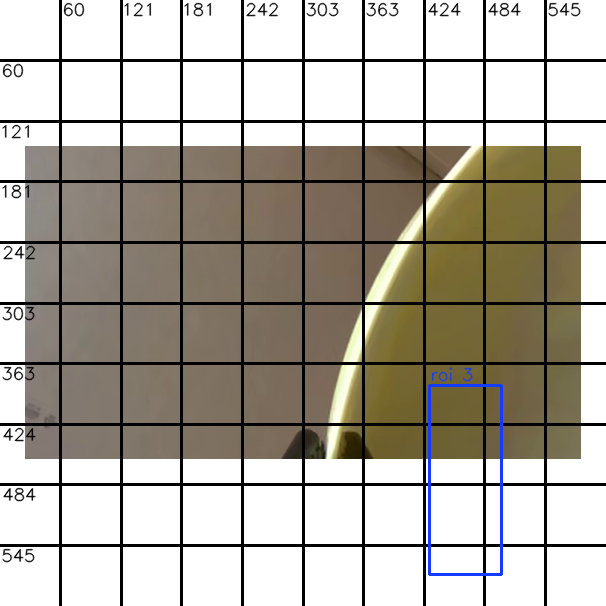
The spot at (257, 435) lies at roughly 67.3 cm from the camera.
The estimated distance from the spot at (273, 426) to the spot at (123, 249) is 30.9 cm.
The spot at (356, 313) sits 73.4 cm from the camera.
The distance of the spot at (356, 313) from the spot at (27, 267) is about 43.7 cm.
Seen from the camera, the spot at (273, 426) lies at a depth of 68.1 cm.
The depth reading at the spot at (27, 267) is 59.8 cm.
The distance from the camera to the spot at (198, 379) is 65.3 cm.
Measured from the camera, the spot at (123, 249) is 63.6 cm away.
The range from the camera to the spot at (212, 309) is 66.6 cm.
